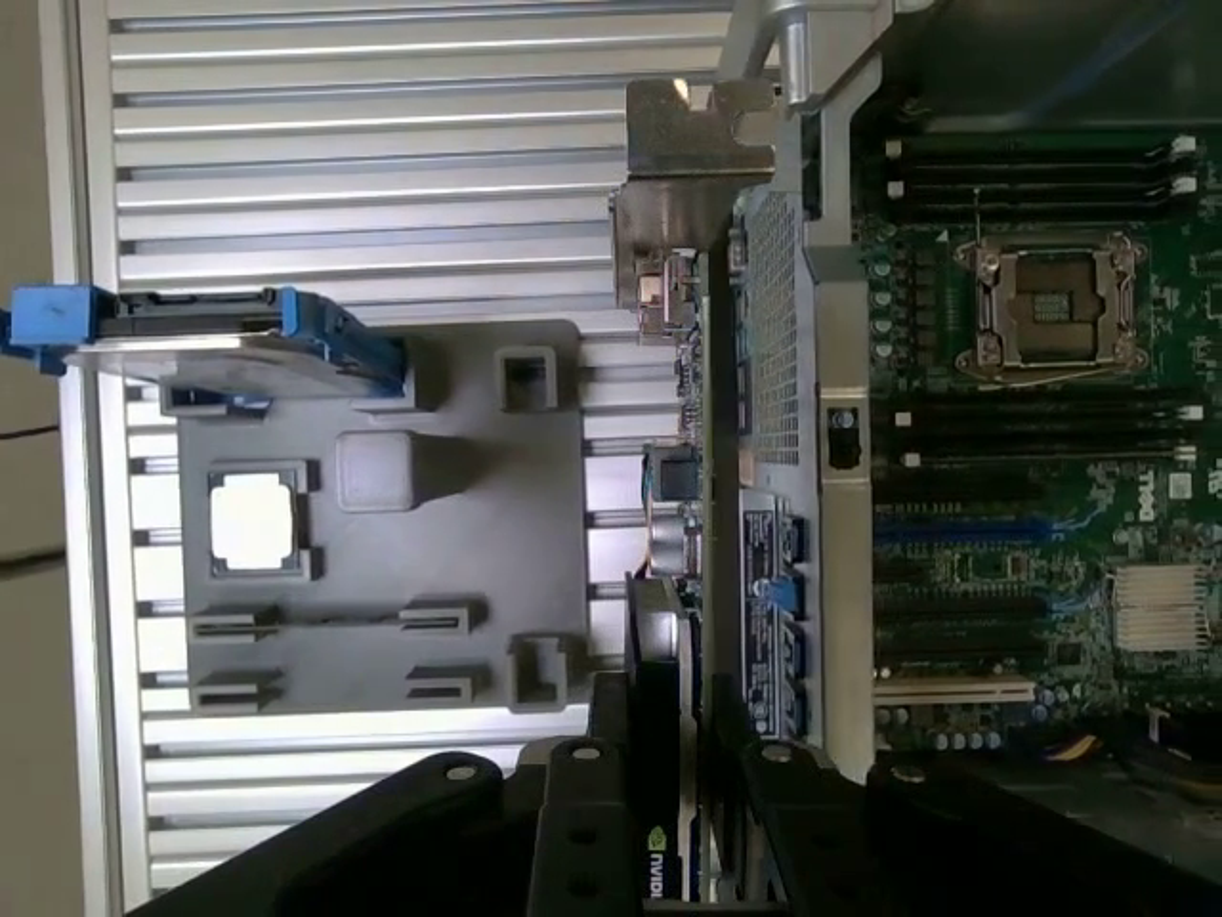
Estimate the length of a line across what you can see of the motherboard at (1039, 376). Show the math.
Physical span ≈ 31.7 cm
Edges: (1039, 136), (1039, 751)
Span in pixels = 751 − 136 = 615 px
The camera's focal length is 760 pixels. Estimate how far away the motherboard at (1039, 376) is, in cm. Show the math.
Distance = focal length × physical span ÷ span in pixels = 760 × 31.7 ÷ 615 = 39.2 cm
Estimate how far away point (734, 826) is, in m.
0.12
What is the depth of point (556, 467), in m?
0.41
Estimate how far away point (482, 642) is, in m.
0.41
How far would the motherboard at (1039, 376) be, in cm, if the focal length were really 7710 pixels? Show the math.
Distance = focal length × physical span ÷ span in pixels = 7710 × 31.7 ÷ 615 = 397.4 cm
